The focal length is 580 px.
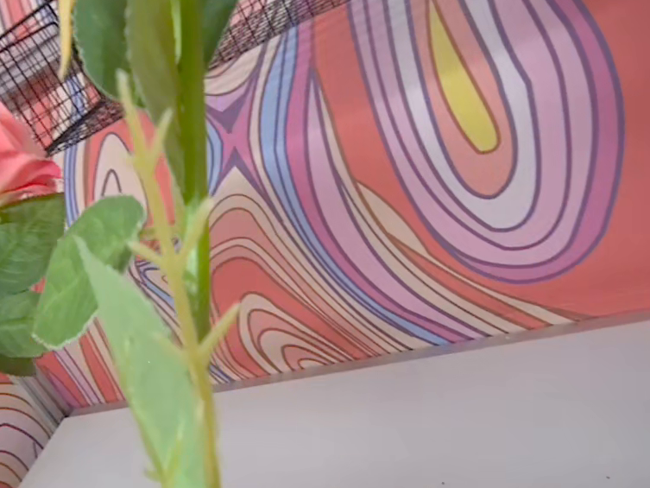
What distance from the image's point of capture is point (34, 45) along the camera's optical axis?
1.938ft

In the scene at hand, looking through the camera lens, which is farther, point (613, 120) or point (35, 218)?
point (613, 120)

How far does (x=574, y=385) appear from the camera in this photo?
55.4 cm

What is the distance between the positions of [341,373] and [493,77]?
1.089 feet

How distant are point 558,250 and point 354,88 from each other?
0.244m

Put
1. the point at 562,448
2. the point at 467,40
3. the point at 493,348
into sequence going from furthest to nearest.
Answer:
the point at 493,348 → the point at 467,40 → the point at 562,448

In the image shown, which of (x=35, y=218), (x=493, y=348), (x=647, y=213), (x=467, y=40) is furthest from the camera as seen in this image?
(x=493, y=348)

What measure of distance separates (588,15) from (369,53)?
6.58 inches

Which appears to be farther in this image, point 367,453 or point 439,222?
point 439,222

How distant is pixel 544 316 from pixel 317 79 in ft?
1.066

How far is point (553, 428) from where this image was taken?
1.719ft

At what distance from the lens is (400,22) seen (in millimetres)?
554

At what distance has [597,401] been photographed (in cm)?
53.2

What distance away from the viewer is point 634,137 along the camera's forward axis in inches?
22.13

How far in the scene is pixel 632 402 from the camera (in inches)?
20.50

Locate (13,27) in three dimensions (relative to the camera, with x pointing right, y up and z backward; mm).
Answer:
(-353, 230, -618)

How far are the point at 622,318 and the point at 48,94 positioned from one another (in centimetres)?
64.4

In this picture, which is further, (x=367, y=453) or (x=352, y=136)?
(x=352, y=136)

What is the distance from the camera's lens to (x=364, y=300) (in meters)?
0.693

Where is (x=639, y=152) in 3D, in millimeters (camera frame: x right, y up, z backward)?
(252, 67, -567)

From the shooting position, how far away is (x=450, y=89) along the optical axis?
0.573m

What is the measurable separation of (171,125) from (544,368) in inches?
21.62

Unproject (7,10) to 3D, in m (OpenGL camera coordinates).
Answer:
(-0.356, 0.245, -0.613)
